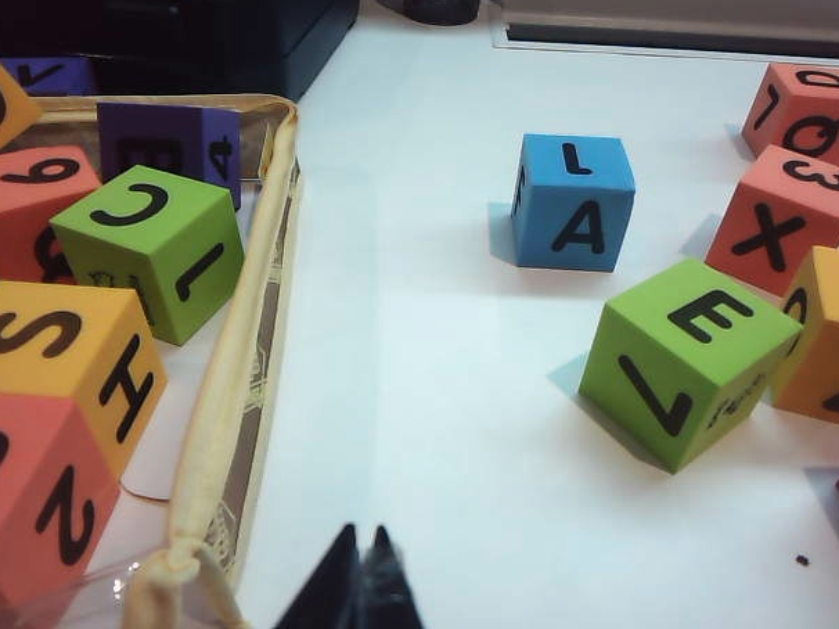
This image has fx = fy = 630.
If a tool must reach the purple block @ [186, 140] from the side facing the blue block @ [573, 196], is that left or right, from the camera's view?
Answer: right
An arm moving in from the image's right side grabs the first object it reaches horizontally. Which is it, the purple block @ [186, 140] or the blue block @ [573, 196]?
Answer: the blue block
